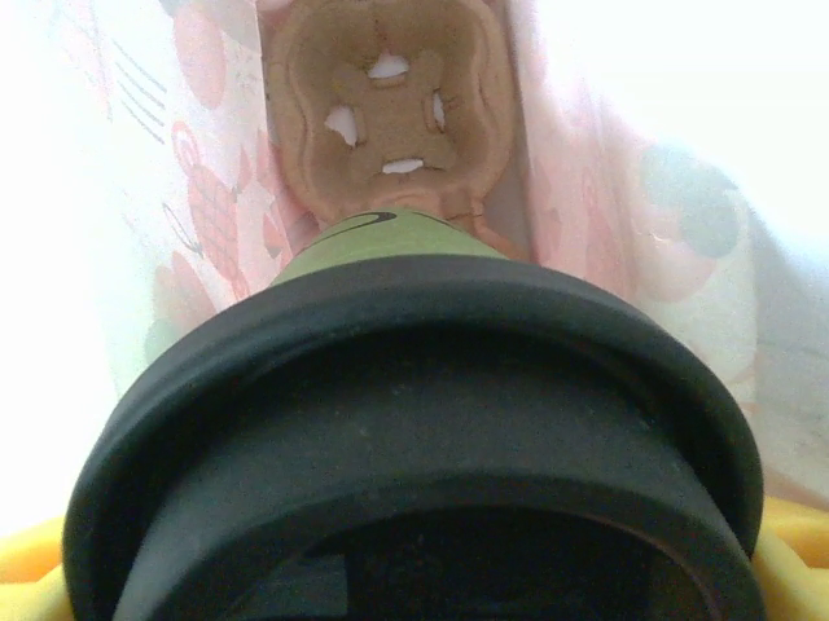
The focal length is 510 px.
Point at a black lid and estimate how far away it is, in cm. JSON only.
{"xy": [415, 427], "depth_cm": 4.8}
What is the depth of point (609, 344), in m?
0.057
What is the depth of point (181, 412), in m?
0.057
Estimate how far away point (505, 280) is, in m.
0.055
